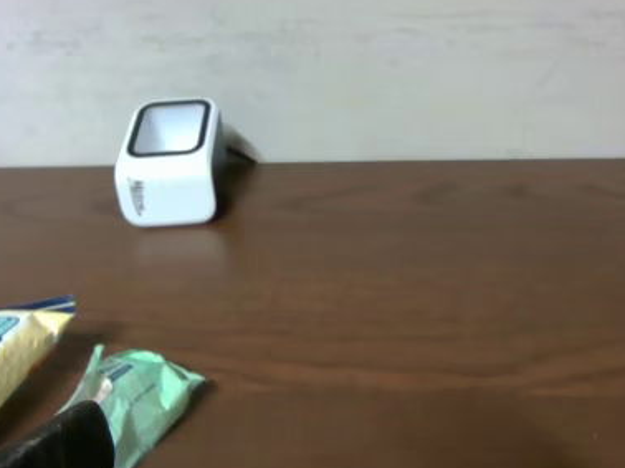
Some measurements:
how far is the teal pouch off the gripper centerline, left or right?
5.0 in left
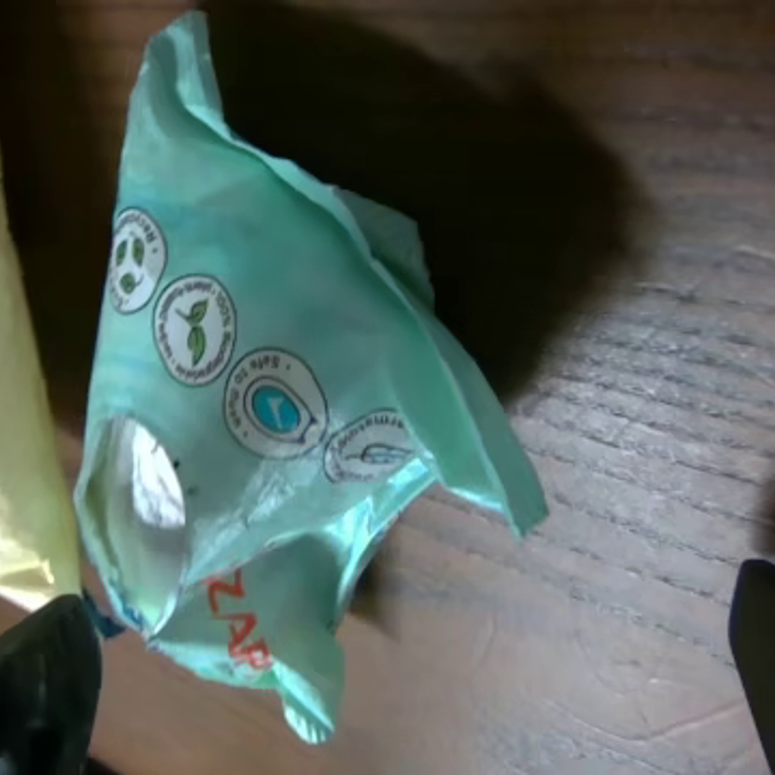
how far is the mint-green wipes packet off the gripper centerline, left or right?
0.5 in left
